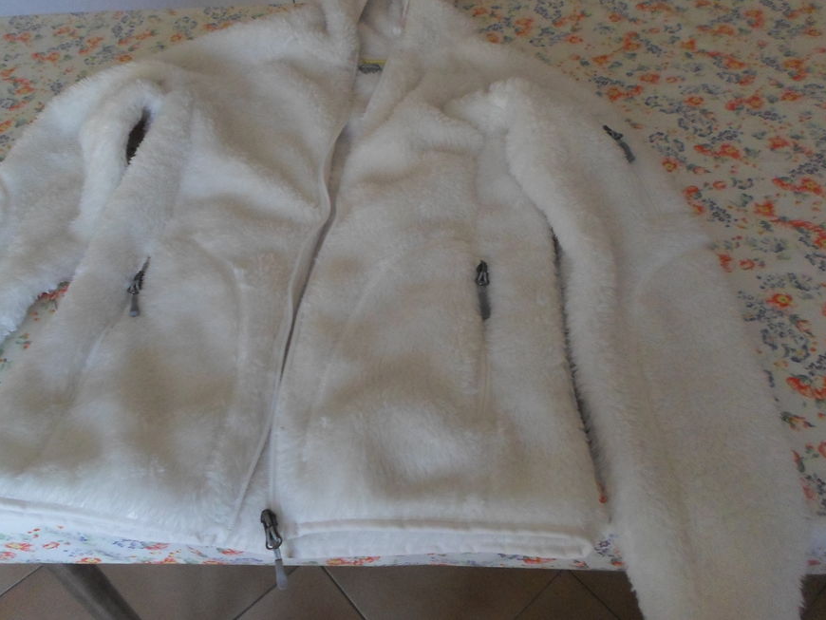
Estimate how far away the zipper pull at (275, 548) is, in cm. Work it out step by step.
Endpoints: (266, 508), (283, 588)
Physical size ≈ 5.5 cm
Apparent size = √((283 − 266)² + (588 − 508)²) = 82 px
Focal length ≈ 690 px
Depth = focal length × physical size ÷ apparent size = 690 × 5.5 ÷ 82 = 46.3 cm
